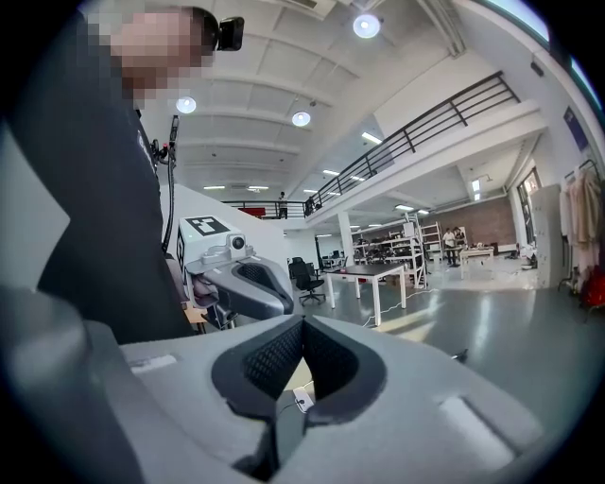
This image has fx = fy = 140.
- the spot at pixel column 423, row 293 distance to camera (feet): 7.0
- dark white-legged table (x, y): column 369, row 276
